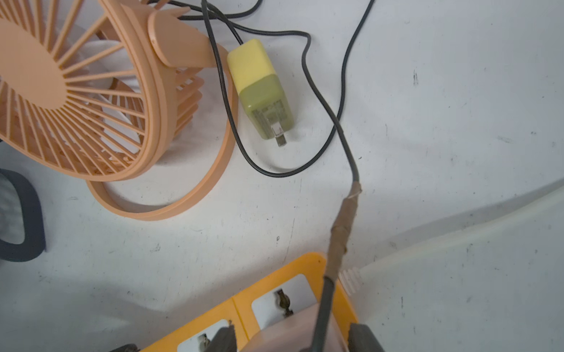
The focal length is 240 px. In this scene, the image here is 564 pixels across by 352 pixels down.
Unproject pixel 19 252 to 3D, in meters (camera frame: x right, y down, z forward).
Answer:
(-0.204, 0.055, 0.173)

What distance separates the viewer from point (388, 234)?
15.3 cm

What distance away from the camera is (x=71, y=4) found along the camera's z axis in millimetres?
101

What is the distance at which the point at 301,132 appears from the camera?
17.9cm

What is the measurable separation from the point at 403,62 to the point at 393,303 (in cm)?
15.2

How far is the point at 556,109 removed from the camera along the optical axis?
15.8 cm

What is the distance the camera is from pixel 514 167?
0.502 feet

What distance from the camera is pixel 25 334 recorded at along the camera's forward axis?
0.17 meters

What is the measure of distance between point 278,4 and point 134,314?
0.26m

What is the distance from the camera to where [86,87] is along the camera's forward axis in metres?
0.12

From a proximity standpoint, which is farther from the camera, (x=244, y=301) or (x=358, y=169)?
(x=358, y=169)

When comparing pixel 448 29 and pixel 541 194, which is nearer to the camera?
pixel 541 194

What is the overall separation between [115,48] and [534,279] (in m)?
0.24

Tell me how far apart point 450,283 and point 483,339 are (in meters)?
0.03

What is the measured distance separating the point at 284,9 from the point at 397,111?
0.403 ft

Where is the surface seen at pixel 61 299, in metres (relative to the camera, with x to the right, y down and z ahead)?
(-0.176, 0.092, 0.178)

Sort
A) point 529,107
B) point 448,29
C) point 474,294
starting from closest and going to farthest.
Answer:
1. point 474,294
2. point 529,107
3. point 448,29

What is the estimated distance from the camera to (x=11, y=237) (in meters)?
0.20

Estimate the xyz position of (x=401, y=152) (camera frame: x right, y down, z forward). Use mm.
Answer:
(78, -14, 166)

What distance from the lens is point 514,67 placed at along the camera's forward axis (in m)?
0.17

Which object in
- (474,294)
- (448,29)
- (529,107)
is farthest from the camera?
(448,29)

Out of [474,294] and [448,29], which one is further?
[448,29]

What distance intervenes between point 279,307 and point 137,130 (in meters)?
0.12
